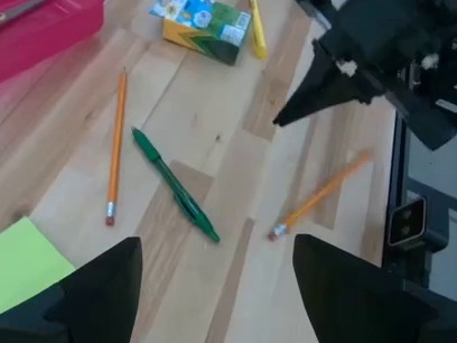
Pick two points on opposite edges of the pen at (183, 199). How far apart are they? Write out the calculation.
Real size ≈ 13.8 cm
Edge pixels: (132, 132), (215, 241)
Apparent size = √((215 - 132)² + (241 - 132)²) = 137 px
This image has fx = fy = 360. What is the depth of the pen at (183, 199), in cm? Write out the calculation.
Depth = focal length · real size / apparent size = 360 · 13.8 / 137 = 36.3 cm
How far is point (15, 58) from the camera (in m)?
0.355
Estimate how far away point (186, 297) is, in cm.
30.9
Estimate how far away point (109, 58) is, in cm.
42.3
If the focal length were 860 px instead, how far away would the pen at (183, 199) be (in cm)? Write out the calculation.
Depth = focal length · real size / apparent size = 860 · 13.8 / 137 = 86.6 cm
